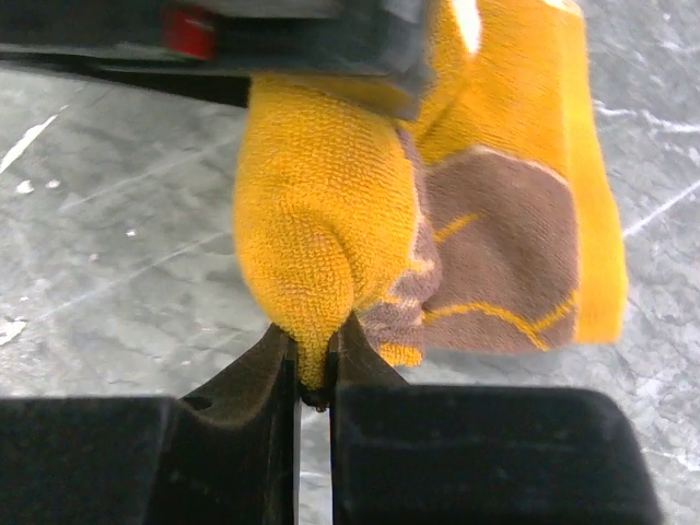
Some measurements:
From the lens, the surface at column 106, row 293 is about 15.8 centimetres away.
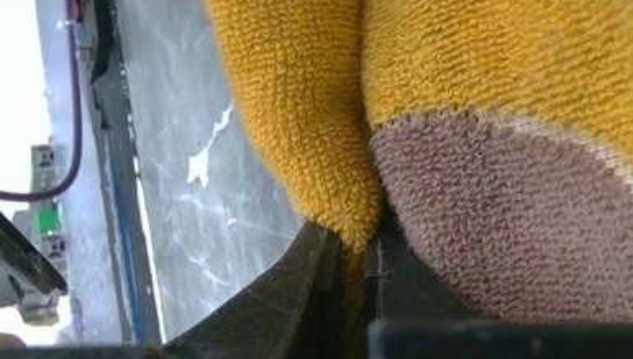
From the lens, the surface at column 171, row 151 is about 36.2 centimetres away.
